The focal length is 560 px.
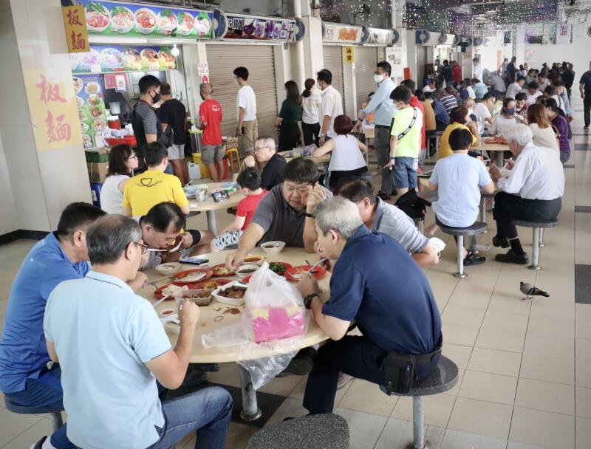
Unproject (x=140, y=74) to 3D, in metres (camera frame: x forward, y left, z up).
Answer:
(9.16, 2.51, 2.43)

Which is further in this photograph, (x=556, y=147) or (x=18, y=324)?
(x=556, y=147)

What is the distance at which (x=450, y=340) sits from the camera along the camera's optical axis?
150 inches

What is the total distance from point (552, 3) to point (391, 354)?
20001mm

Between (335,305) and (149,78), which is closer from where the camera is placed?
(335,305)

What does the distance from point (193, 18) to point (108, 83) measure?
1.73 meters

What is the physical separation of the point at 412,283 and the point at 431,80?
12.8m

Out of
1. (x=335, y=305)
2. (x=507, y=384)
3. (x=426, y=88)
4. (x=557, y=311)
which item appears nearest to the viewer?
(x=335, y=305)

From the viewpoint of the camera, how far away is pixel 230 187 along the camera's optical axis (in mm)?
5242

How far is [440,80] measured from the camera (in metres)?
17.6

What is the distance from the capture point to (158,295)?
9.07ft

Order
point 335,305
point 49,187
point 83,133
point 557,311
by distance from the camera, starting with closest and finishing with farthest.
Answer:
point 335,305, point 557,311, point 49,187, point 83,133

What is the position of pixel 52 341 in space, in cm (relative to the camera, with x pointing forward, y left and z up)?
(207, 89, -43)

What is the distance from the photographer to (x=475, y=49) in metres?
27.3

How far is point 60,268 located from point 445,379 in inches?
69.6

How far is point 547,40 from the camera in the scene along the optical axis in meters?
29.7

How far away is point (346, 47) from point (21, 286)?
45.1 feet

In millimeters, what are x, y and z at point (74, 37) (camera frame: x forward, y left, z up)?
(6613, 2582, 2193)

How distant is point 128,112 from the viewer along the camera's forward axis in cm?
898

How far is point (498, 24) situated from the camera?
931 inches

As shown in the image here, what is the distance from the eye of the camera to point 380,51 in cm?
1777

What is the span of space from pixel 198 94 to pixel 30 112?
3.96m

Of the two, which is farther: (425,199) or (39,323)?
(425,199)
